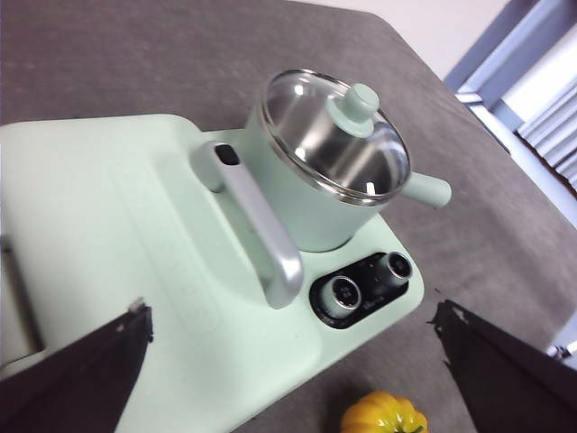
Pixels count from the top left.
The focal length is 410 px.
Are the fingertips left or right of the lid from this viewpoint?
Left
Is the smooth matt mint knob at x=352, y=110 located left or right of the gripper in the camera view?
Right
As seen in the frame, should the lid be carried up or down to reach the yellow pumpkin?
Down
